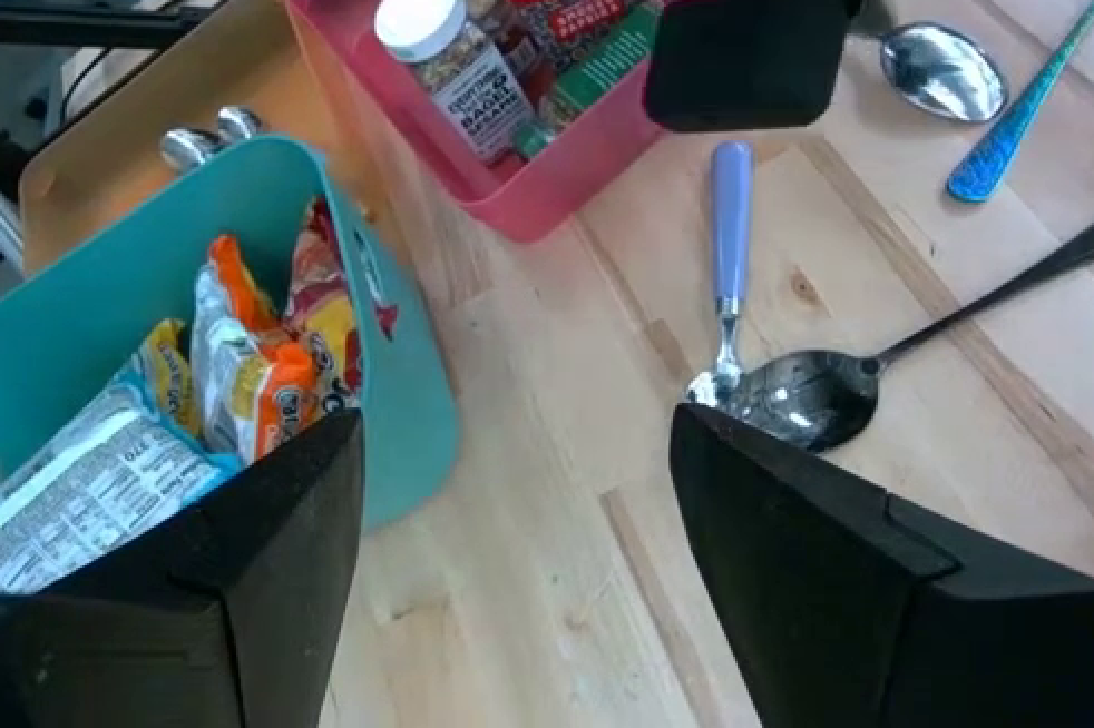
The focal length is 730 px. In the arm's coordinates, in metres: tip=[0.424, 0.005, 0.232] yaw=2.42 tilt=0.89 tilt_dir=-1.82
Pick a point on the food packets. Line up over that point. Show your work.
Food packets: pixel (237, 408)
Where the gripper would land: (773, 569)
Gap right in the image ≈ -0.214 m
Gap up in the image ≈ 0.074 m
Image right, in the arm's axes = (cos(yaw), sin(yaw)) = (cos(2.42), sin(2.42)) = (-0.751, 0.661)
Image up, in the arm's axes = (-sin(yaw), cos(yaw)) = (-0.661, -0.751)
Move = gap right * image right + gap up * image up = -0.214 * (-0.751, 0.661) + 0.074 * (-0.661, -0.751) = (0.112, -0.197) m
Goal = tip + move = (0.424, 0.005) + (0.112, -0.197) = (0.536, -0.192) m
Length of the move = sqrt(0.112^2 + (-0.197)^2) = 0.227 m
Lined up to begin with (within 0.02 m)? 0.227 >= 0.02, so no
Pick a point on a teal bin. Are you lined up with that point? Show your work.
Teal bin: pixel (402, 408)
Where the gripper would land: (773, 569)
Gap right in the image ≈ -0.135 m
Gap up in the image ≈ 0.069 m
Image right, in the arm's axes = (cos(yaw), sin(yaw)) = (cos(2.42), sin(2.42)) = (-0.751, 0.661)
Image up, in the arm's axes = (-sin(yaw), cos(yaw)) = (-0.661, -0.751)
Move = gap right * image right + gap up * image up = -0.135 * (-0.751, 0.661) + 0.069 * (-0.661, -0.751) = (0.056, -0.141) m
Goal = tip + move = (0.424, 0.005) + (0.056, -0.141) = (0.480, -0.136) m
Length of the move = sqrt(0.056^2 + (-0.141)^2) = 0.152 m
Lined up (within 0.02 m)? 0.152 >= 0.02, so no
